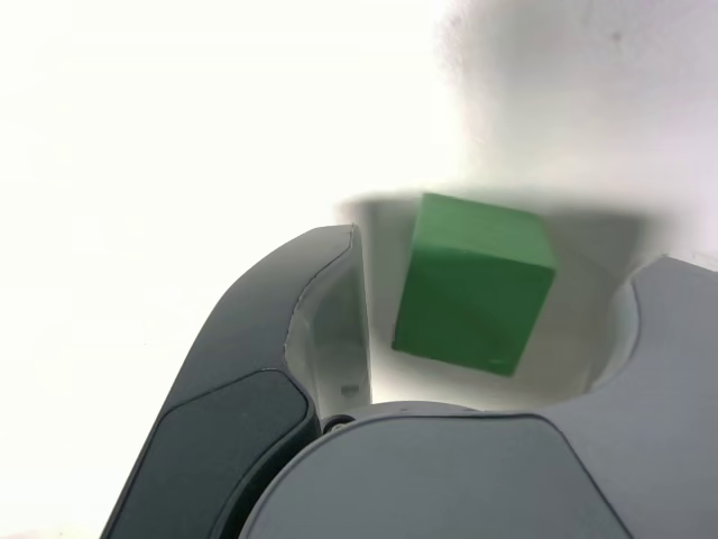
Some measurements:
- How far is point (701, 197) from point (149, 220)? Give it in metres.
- Around 0.200 metres.
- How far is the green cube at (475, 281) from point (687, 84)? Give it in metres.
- Around 0.081 metres.
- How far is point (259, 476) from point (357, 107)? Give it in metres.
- Around 0.116 metres.
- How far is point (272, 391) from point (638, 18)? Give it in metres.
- Around 0.132 metres.
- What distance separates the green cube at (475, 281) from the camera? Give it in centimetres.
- About 12.0 centimetres from the camera.
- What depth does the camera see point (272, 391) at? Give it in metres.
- It's about 0.073 metres away.
